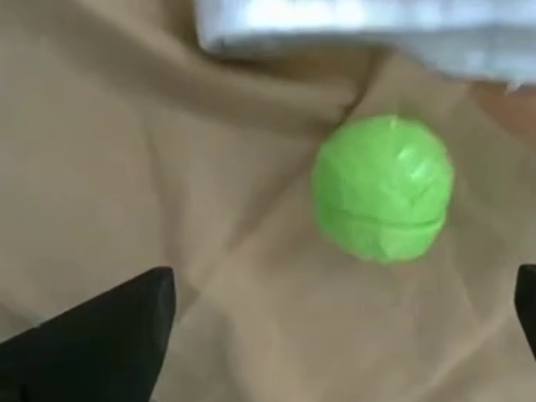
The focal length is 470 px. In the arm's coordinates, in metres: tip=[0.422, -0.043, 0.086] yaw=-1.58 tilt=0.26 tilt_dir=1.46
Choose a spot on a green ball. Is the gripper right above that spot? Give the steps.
Green ball: at (382, 179)
Where the gripper would land: (376, 213)
Gap right in the picture ≈ 0.001 m
Gap up in the picture ≈ 0.010 m
Picture right, in the arm's axes = (cos(yaw), sin(yaw)) = (cos(-1.58), sin(-1.58)) = (-0.009, -1.000)
Picture up, in the arm's axes = (-sin(yaw), cos(yaw)) = (1.000, -0.009)
Move = gap right × picture right + gap up × picture up = 0.001 × (-0.009, -1.000) + 0.010 × (1.000, -0.009) = (0.010, -0.001) m
Target = tip + move = (0.422, -0.043) + (0.010, -0.001) = (0.432, -0.044) m
Length of the move = √(0.010² + (-0.001)²) = 0.010 m
Lined up (within 0.02 m)? 0.010 < 0.02, so yes
